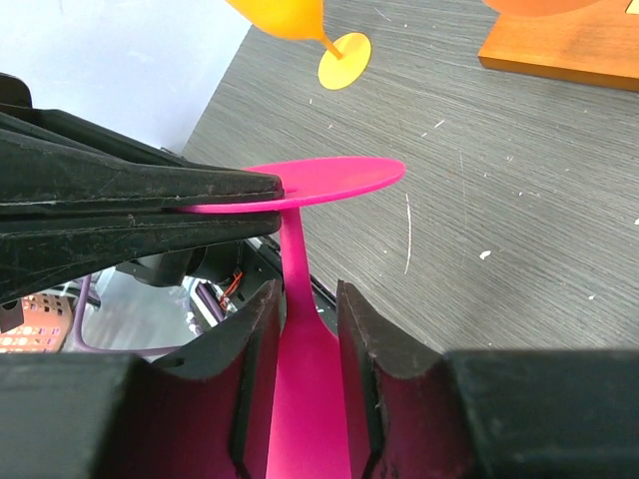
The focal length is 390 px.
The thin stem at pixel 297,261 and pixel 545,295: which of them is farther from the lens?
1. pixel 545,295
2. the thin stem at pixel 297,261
1. pixel 545,295
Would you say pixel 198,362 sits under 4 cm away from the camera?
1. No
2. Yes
1. No
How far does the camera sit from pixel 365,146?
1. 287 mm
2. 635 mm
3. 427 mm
3. 427 mm
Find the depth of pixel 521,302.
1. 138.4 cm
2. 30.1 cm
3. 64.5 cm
2. 30.1 cm
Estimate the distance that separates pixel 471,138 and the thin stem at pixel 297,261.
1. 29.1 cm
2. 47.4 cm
1. 29.1 cm
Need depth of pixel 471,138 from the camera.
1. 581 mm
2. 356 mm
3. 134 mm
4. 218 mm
2. 356 mm
